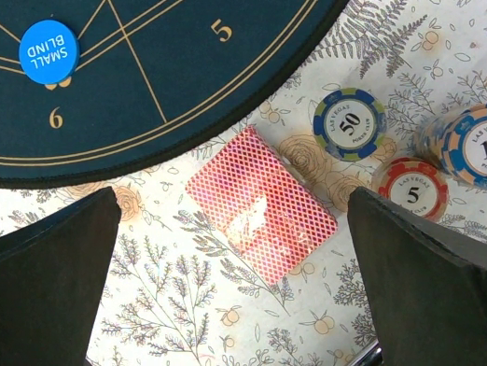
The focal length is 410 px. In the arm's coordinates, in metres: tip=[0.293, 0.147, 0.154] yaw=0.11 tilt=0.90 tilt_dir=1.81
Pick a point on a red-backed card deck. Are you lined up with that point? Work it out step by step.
Red-backed card deck: at (275, 223)
Going straight down, the gripper lands at: (265, 174)
Error right in the picture ≈ 0.006 m
Error up in the picture ≈ -0.034 m
Picture right, in the arm's axes = (cos(yaw), sin(yaw)) = (cos(0.11), sin(0.11)) = (0.994, 0.110)
Picture up, in the arm's axes = (-sin(yaw), cos(yaw)) = (-0.110, 0.994)
Move = error right × picture right + error up × picture up = 0.006 × (0.994, 0.110) + (-0.034) × (-0.110, 0.994) = (0.010, -0.033) m
Goal = tip + move = (0.293, 0.147) + (0.010, -0.033) = (0.303, 0.114) m
Length of the move = √(0.010² + (-0.033)²) = 0.034 m
Lined up (within 0.02 m)? 0.034 ≥ 0.02, so no
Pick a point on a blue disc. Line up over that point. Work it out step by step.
Blue disc: at (48, 46)
Going straight down, the gripper lands at: (265, 174)
Error right in the picture ≈ -0.170 m
Error up in the picture ≈ 0.099 m
Picture right, in the arm's axes = (cos(yaw), sin(yaw)) = (cos(0.11), sin(0.11)) = (0.994, 0.110)
Picture up, in the arm's axes = (-sin(yaw), cos(yaw)) = (-0.110, 0.994)
Move = error right × picture right + error up × picture up = -0.170 × (0.994, 0.110) + 0.099 × (-0.110, 0.994) = (-0.180, 0.080) m
Goal = tip + move = (0.293, 0.147) + (-0.180, 0.080) = (0.113, 0.227) m
Length of the move = √((-0.180)² + 0.080²) = 0.197 m
Lined up before moving (within 0.02 m)? 0.197 ≥ 0.02, so no
